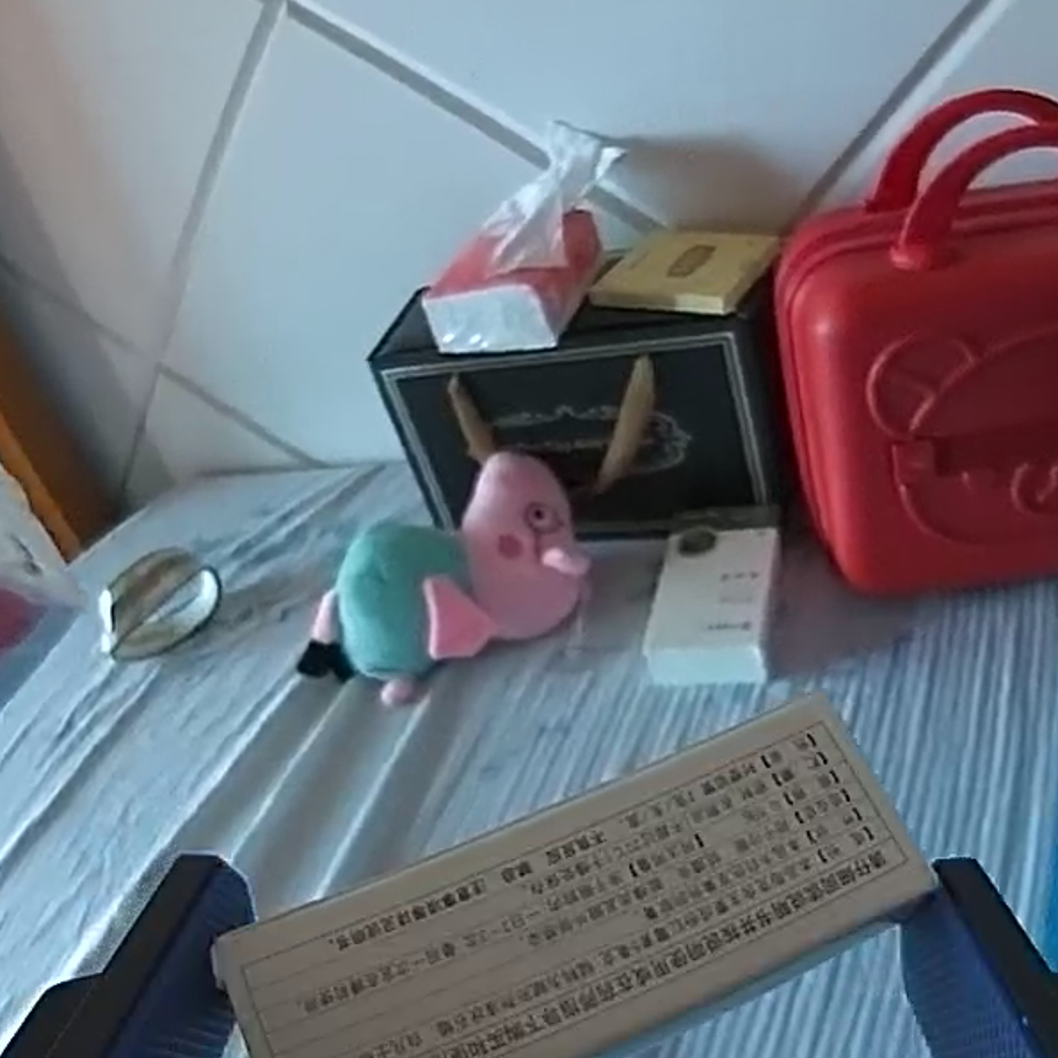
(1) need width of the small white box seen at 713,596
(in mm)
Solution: It measures about 77 mm.
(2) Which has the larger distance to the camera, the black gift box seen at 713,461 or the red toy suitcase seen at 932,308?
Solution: The black gift box.
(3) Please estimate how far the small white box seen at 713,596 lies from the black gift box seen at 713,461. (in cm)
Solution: 10.8 cm
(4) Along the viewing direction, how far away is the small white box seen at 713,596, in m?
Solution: The camera is 0.706 m from the small white box seen at 713,596.
